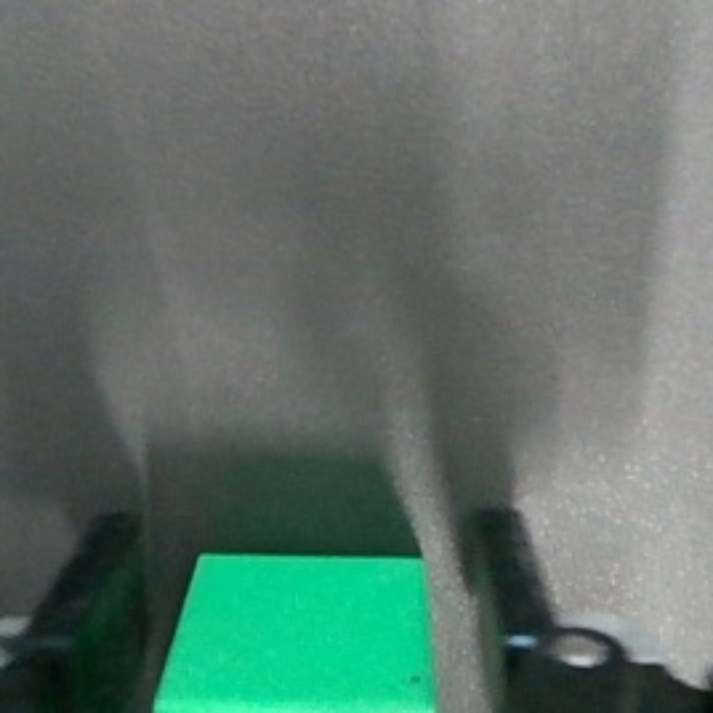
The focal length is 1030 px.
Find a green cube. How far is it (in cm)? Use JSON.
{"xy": [293, 703], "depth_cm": 11.9}
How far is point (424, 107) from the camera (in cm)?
14.3
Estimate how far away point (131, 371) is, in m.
0.154
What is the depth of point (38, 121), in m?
0.145
